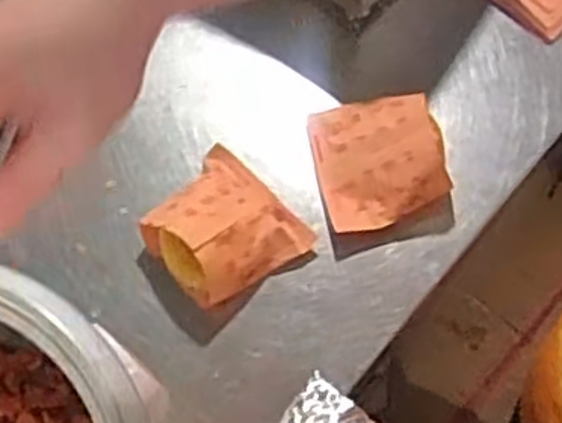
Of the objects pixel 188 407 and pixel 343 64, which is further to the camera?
pixel 343 64

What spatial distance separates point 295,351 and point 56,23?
1.440 feet

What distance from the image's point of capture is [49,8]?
37.6cm

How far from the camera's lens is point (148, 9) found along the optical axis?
1.258 ft

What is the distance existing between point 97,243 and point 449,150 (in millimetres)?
339

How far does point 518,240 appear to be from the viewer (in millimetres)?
1518

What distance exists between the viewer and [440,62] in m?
0.98

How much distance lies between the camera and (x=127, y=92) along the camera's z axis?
1.272ft

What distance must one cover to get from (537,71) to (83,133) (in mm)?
583

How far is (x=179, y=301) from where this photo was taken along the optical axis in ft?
2.56

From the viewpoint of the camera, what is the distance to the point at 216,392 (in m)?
0.74

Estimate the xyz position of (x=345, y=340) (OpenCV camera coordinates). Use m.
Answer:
(0.056, 0.112, 0.752)

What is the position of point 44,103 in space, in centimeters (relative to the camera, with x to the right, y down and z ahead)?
(-10.1, -4.6, 37.6)

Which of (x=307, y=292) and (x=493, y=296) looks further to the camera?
(x=493, y=296)

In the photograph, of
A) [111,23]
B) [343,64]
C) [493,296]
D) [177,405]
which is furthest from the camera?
[493,296]

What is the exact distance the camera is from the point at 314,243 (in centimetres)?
78.9

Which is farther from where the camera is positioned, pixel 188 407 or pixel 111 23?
pixel 188 407

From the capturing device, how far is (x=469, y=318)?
1.50 meters

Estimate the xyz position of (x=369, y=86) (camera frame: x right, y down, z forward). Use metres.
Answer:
(0.099, -0.139, 0.967)

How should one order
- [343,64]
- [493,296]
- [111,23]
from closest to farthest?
1. [111,23]
2. [343,64]
3. [493,296]

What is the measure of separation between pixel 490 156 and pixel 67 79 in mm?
522

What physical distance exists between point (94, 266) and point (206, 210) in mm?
122

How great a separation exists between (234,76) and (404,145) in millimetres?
193
